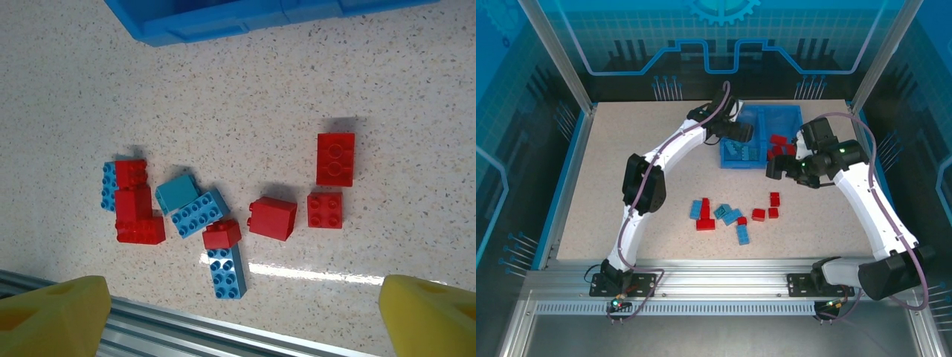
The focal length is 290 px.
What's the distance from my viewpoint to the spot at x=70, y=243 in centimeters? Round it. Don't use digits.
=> forty-five centimetres
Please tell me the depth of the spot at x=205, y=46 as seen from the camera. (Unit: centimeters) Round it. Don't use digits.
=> thirty-two centimetres
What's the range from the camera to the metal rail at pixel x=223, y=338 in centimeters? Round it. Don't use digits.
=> thirty-seven centimetres
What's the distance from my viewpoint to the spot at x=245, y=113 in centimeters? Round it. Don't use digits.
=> thirty-one centimetres
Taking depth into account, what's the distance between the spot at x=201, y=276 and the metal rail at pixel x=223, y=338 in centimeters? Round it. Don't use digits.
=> nine centimetres
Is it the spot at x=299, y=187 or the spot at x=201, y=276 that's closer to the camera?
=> the spot at x=299, y=187
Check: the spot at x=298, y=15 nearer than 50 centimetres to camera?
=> yes
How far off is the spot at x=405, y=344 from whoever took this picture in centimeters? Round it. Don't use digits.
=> eight centimetres
